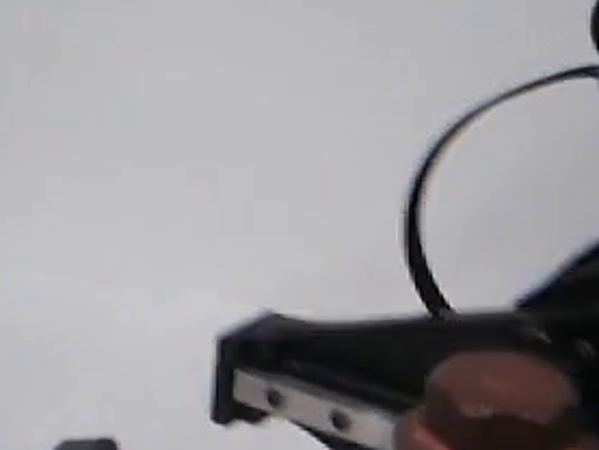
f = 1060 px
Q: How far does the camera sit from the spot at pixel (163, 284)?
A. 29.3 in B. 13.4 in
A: A. 29.3 in
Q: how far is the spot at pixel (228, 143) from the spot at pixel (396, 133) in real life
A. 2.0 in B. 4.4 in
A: B. 4.4 in
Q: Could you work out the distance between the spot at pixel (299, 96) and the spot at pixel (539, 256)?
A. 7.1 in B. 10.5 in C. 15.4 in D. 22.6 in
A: A. 7.1 in
